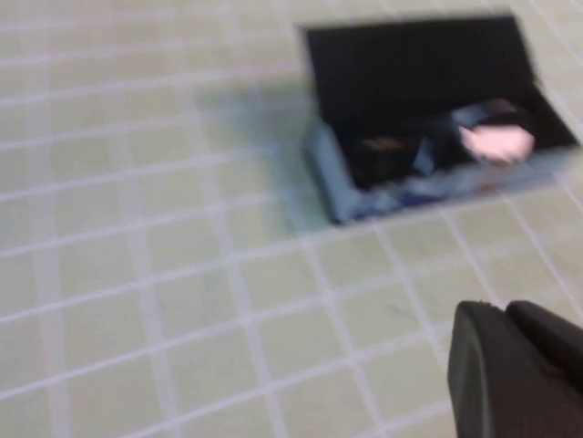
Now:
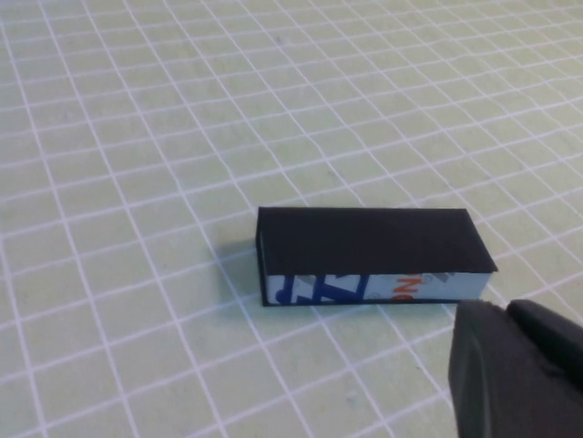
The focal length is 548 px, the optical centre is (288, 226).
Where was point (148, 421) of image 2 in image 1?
[183, 309]
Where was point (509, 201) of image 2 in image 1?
out of view
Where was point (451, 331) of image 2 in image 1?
[525, 244]
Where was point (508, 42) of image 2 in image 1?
out of view
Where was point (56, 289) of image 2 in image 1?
[86, 159]
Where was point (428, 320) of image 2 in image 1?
[500, 230]
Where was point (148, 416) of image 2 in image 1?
[184, 304]
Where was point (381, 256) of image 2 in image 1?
[457, 153]
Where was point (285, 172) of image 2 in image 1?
hidden
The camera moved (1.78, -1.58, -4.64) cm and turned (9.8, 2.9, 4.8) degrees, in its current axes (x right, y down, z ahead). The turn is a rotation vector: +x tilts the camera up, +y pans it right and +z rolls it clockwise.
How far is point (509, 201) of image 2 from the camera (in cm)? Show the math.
Match in image 1: out of view, so can't triangulate
Depth ~ 49.5 cm
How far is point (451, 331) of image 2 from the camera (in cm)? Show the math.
Match in image 1: (525, 244)
Lens distortion: small
Without the rotation = (525, 244) rotated by (-9.8, -2.9, -4.8) degrees = (501, 319)
Parallax in x = 501 - 451 = 50 px
Pixels from centre = 501 - 288 = 213 px
Depth = (focal length * move right - pixels from centre * move ahead) / parallax = (548 * 1.78 - 213 * (-4.64)) / 50 = (975.44 - (-988.32)) / 50 = 1963.76 / 50 = 39.3 cm
